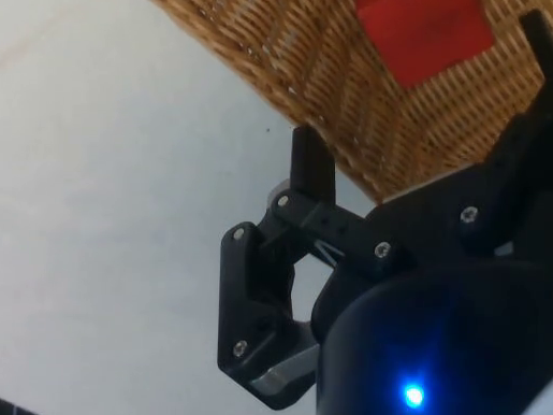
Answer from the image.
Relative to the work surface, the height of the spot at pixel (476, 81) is 15 mm.
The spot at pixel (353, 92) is 30 mm above the work surface.
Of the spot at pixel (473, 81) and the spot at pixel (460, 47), the spot at pixel (460, 47) is higher.
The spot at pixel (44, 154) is 0 mm above the work surface.
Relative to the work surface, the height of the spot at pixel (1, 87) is 0 mm.
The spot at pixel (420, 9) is 68 mm above the work surface.
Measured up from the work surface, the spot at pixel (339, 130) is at 53 mm.
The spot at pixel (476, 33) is 67 mm above the work surface.
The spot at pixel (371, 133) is 40 mm above the work surface.
